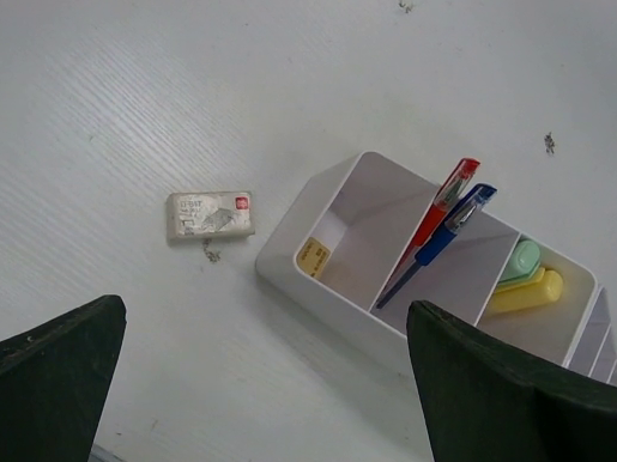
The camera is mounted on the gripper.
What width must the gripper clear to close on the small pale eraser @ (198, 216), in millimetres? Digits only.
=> 30
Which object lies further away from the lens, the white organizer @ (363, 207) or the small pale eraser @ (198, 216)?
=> white organizer
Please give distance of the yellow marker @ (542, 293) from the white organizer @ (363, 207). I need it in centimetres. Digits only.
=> 13.2
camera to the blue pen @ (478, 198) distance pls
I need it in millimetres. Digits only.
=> 265
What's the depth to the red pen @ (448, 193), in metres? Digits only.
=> 0.270
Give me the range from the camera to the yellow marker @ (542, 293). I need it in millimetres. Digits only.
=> 275
